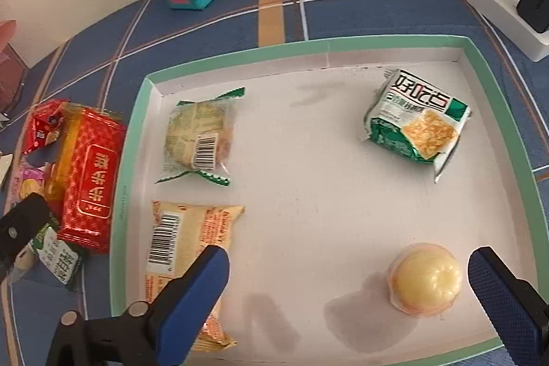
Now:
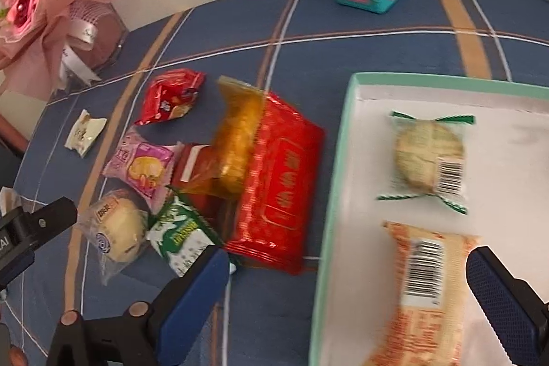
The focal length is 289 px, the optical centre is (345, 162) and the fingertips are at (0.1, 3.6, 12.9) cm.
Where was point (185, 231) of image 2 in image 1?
[43, 230]
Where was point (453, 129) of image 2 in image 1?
[215, 105]
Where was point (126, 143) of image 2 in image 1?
[17, 171]
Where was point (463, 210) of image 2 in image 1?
[225, 181]
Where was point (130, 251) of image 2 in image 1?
[24, 257]
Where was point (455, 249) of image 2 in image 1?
[193, 219]
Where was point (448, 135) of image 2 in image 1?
[210, 112]
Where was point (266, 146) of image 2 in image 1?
[79, 153]
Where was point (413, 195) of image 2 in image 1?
[179, 174]
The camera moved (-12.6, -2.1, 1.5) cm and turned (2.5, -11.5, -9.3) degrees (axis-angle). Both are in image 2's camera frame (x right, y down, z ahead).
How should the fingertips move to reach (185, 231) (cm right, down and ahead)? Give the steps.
Same point in image 1: (43, 230)
Lens distortion: too large to triangulate
Depth by eye ≈ 16.6 cm
Right of the camera ≈ -10.6 cm
Down from the camera ≈ 4.5 cm
From the fingertips = (right, down, depth) - fingertips = (-10.6, 4.5, 16.6) - (0.1, 3.6, 12.9) = (-10.7, 0.9, 3.7) cm
If I closed now, would that point be between the fingertips? no
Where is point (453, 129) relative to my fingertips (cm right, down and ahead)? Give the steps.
Same point in image 1: (215, 105)
Lens distortion: too large to triangulate
Depth by eye ≈ 19.8 cm
Right of the camera ≈ 7.8 cm
Down from the camera ≈ -2.4 cm
From the fingertips = (right, down, depth) - fingertips = (7.8, -2.4, 19.8) - (0.1, 3.6, 12.9) = (7.7, -6.0, 6.9) cm
If I closed now, would that point be between the fingertips? no
